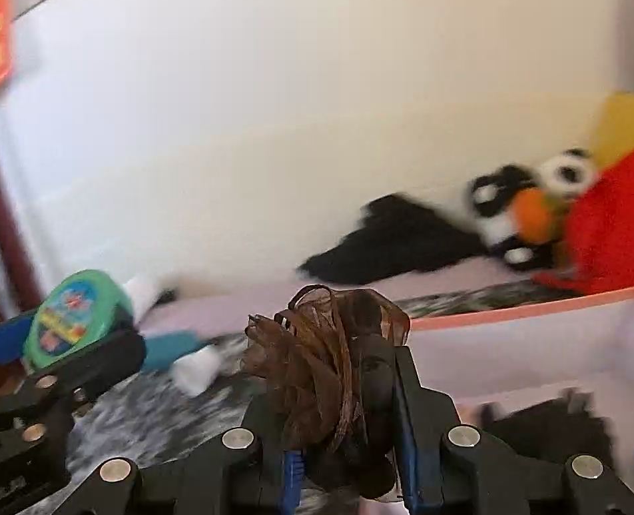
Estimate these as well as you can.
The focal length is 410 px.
What's the depth of the spot at (547, 72) in this frame? Tell me briefly. Answer: Roughly 772 mm.
Which is the more distant of the spot at (613, 27) and the spot at (231, 456)? Tell me briefly. Answer: The farther one is the spot at (613, 27).
Report the depth value at the spot at (31, 256). Tell me briefly. Answer: About 1017 mm from the camera.
Give me the depth of the spot at (8, 288). Tell me briefly. Answer: It's about 945 mm away.
Could you estimate how far the spot at (60, 247) is from the camera? Tell me briefly. Answer: It's about 1003 mm away.
Estimate depth: the spot at (199, 142). Tell me briefly. Answer: 883 mm.
